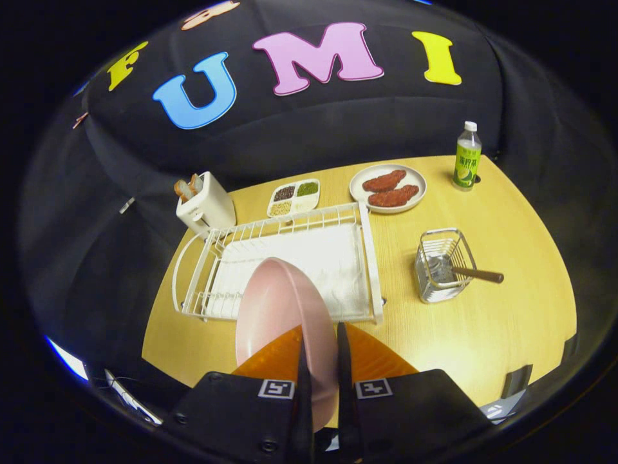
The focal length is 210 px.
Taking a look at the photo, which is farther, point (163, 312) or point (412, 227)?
point (163, 312)

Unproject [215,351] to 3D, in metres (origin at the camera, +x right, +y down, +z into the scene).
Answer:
(-0.214, 0.294, 0.358)

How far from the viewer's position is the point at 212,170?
75.2cm

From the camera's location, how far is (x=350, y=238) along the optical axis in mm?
446

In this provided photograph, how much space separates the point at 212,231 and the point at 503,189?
32.18 inches

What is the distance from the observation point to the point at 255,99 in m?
0.532

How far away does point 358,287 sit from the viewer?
14.17 inches

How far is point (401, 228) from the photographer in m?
0.427

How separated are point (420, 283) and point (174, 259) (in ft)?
2.496

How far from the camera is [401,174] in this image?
52.8 centimetres

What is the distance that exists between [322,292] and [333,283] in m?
0.028

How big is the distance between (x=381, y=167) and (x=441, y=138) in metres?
0.330

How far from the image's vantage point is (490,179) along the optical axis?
16.61 inches

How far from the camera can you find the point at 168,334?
0.431 meters

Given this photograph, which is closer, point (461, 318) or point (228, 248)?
point (461, 318)

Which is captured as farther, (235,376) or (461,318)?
(461,318)

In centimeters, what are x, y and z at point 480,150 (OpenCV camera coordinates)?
(38.3, -22.3, 32.6)

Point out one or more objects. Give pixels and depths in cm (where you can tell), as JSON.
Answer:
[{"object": "pink plate", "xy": [277, 309]}, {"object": "small wire basket", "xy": [441, 263]}, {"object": "spoon", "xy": [470, 272], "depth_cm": 21.4}, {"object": "green-labelled bottle", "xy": [467, 158], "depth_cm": 35.5}, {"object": "wooden table", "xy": [489, 322], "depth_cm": 21.6}, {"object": "white toaster", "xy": [206, 205], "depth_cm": 52.9}]
